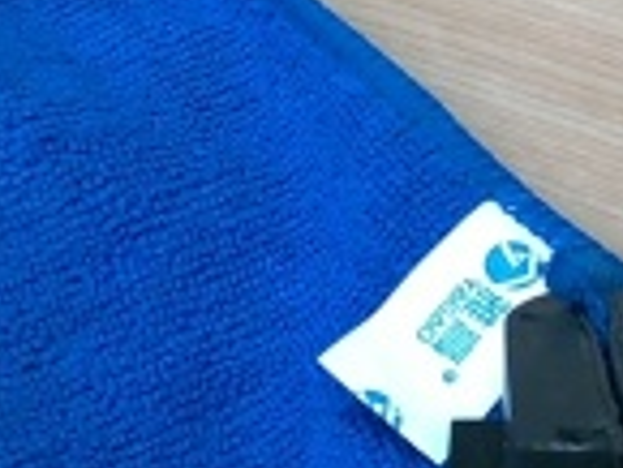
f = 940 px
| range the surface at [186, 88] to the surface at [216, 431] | 7.4 cm |
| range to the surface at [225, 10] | 18.6 cm |
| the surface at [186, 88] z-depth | 17.9 cm |
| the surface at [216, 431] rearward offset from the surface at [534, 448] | 5.2 cm |
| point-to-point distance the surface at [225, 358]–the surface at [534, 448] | 6.8 cm |
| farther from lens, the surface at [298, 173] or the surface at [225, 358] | The surface at [298, 173] |
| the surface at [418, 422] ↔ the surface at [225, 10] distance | 10.2 cm |
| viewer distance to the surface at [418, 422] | 11.3 cm |
